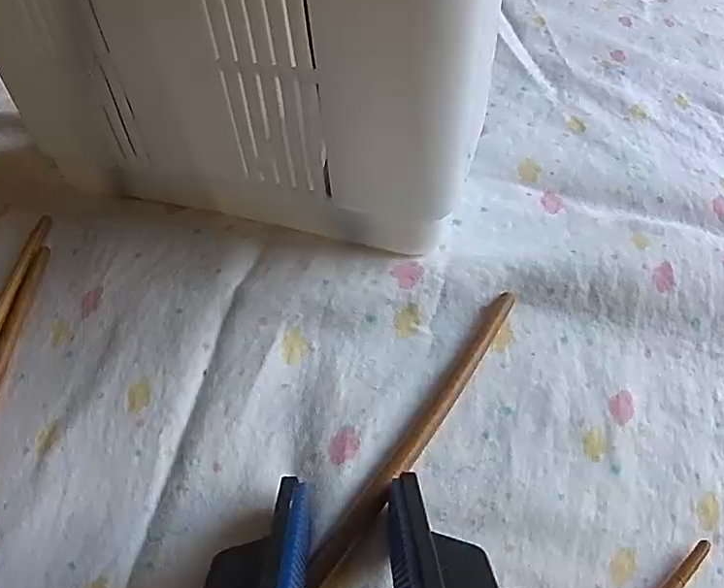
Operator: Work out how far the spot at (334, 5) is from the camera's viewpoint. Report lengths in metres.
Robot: 0.104 m.
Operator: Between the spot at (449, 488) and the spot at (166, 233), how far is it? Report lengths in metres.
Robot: 0.109 m.
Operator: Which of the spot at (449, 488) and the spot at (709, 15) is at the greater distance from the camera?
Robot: The spot at (709, 15).
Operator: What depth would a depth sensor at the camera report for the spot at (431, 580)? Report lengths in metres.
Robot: 0.083 m.
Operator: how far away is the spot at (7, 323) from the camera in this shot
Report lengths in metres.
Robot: 0.156 m.
